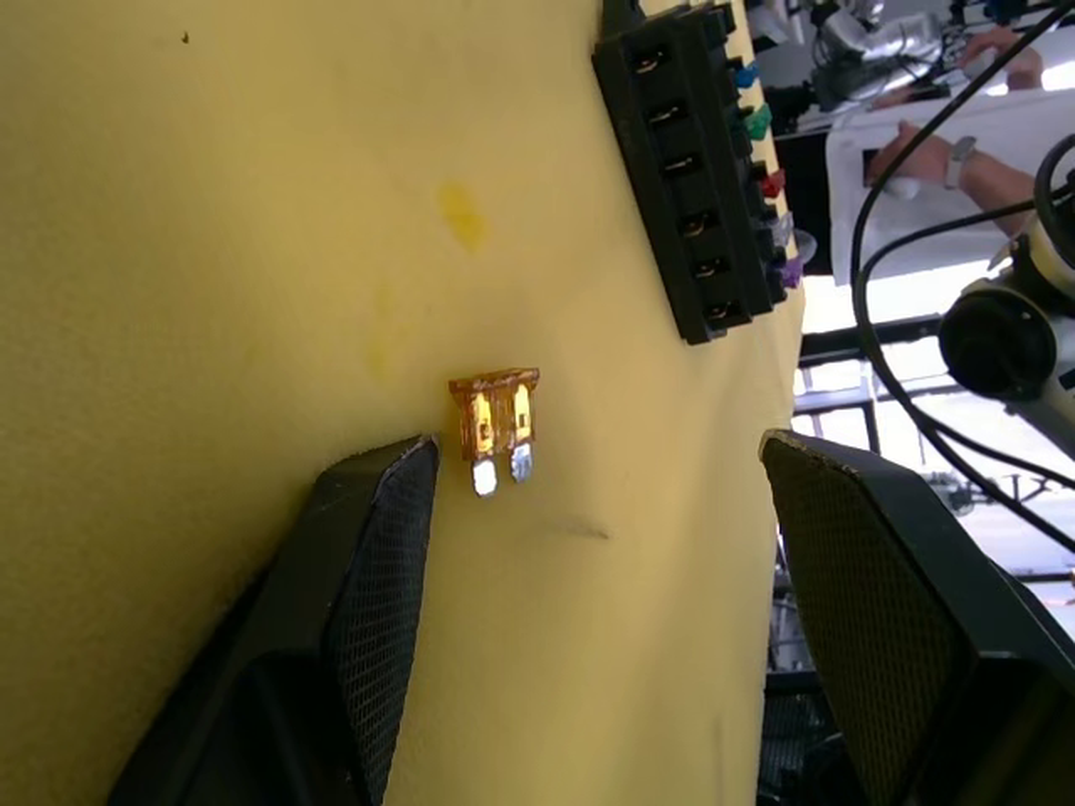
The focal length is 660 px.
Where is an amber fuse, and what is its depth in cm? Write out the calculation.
Pixel: (498, 420)
Edge pixels: (492, 373), (514, 480)
Span in the image = √((514 - 492)² + (480 - 373)²) = 109 px
Actual span ≈ 1.8 cm
Depth = focal length × actual span / span in the image = 660 × 1.8 / 109 = 10.9 cm
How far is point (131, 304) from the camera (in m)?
0.061
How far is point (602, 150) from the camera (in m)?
0.175
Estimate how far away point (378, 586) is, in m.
0.064
